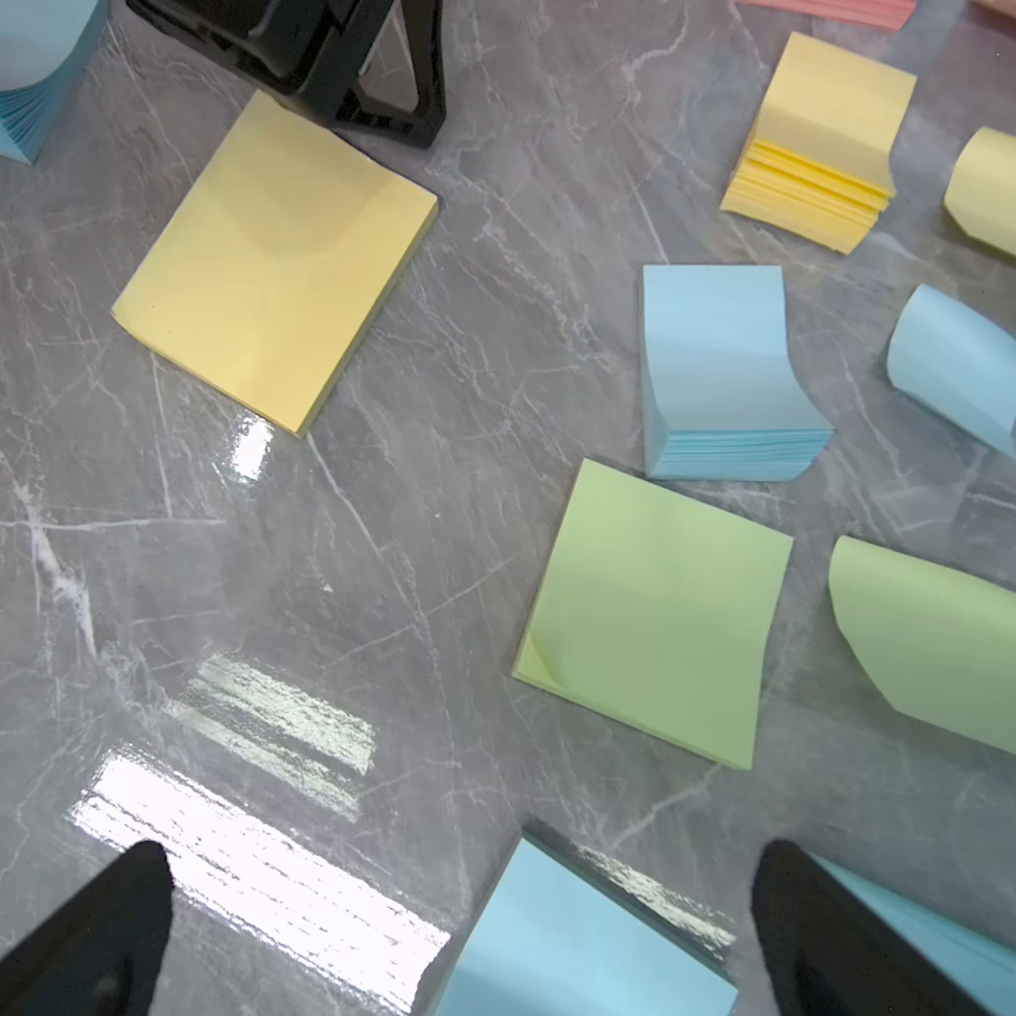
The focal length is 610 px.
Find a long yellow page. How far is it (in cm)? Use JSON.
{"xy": [257, 290], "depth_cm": 22.9}
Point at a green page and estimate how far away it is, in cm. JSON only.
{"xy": [647, 636], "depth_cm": 20.1}
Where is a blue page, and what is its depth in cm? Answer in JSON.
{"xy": [965, 369], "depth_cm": 22.3}
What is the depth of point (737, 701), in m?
0.195
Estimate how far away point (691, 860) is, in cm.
20.2
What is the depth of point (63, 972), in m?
0.071
